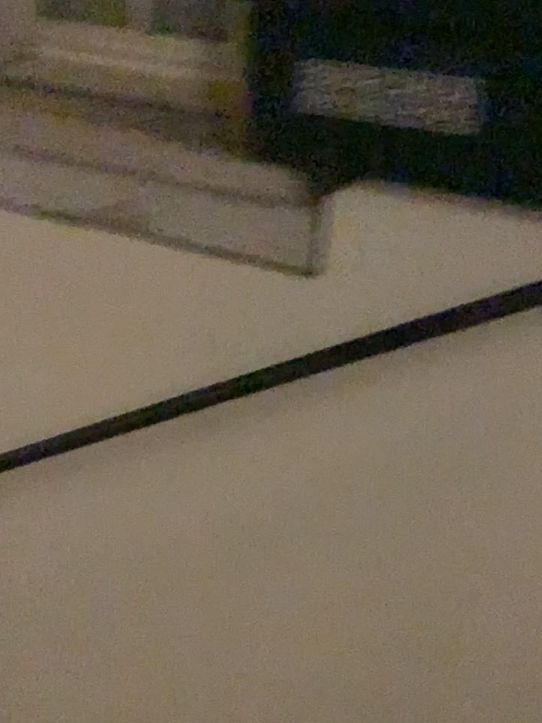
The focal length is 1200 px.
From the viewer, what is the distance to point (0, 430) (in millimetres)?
2250

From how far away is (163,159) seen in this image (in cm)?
189

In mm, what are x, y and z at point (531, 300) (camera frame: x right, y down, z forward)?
(364, -85, 1680)

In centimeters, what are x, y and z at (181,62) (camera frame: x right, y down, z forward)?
(-15, -50, 204)

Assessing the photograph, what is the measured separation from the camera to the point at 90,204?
1.97m

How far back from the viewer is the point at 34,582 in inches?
93.1

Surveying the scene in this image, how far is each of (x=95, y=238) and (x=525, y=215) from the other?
2.44ft

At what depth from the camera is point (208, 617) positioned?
7.14 ft

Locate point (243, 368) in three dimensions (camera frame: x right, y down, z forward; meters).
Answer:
(-0.05, 0.01, 1.95)

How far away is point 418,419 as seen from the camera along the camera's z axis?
1.83 metres

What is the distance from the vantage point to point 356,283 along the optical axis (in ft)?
5.92

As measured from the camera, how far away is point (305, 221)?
1806mm

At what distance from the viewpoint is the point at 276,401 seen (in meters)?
1.95
